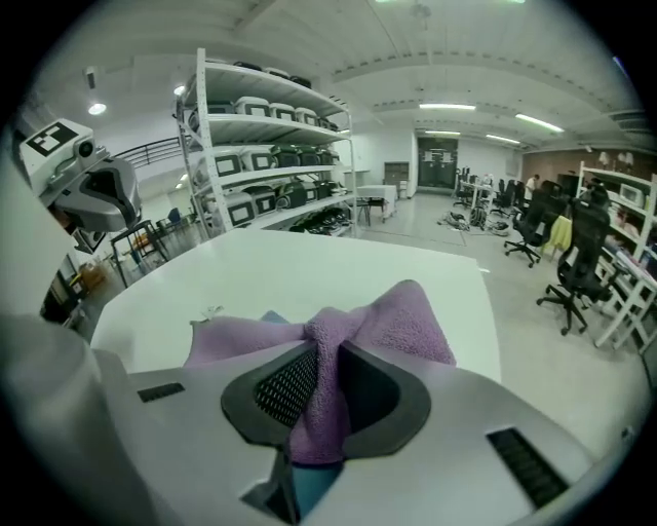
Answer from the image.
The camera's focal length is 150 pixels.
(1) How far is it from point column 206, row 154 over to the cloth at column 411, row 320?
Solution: Around 1.18 metres
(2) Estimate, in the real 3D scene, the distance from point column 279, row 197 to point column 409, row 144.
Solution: Around 4.98 metres
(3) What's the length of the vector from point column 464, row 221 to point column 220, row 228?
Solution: Around 3.66 metres
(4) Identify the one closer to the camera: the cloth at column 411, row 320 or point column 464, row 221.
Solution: The cloth at column 411, row 320
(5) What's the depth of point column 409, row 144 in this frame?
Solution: Around 3.86 metres
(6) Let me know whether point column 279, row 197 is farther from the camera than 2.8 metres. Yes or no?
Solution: No
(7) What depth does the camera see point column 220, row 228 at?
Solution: Around 1.00 metres
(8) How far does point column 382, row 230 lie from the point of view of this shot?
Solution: Around 2.54 metres
